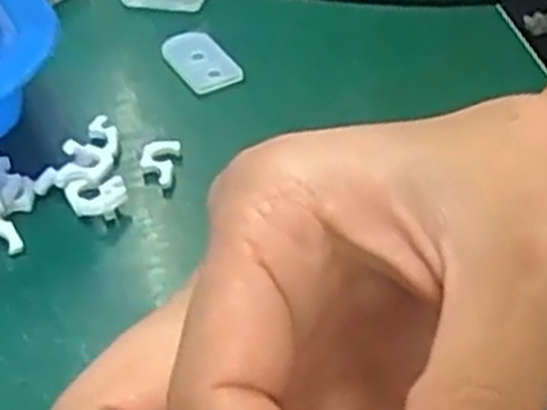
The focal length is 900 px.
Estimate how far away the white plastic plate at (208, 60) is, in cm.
35.4
